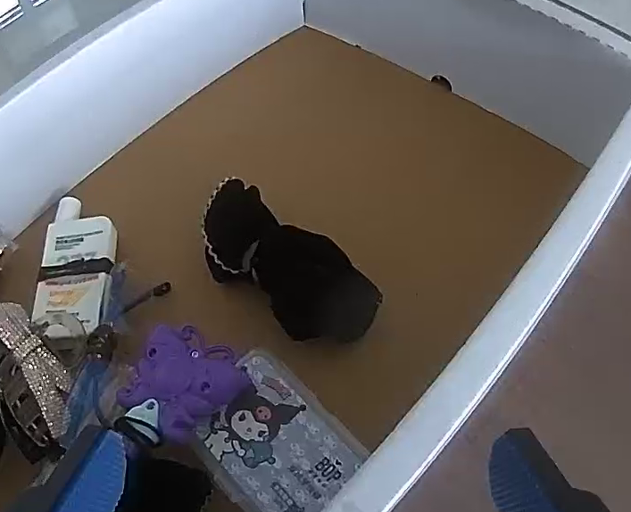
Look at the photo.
- Which is further into the scene, the surface at 219,87 or the surface at 560,47?
- The surface at 219,87
- From this vantage point, how far off is the surface at 548,121?
- 35.7 cm
- The surface at 312,274: more than 37 cm from the lens or not?
- No
- what is distance of the surface at 70,196 to the camera
- 32.9 cm
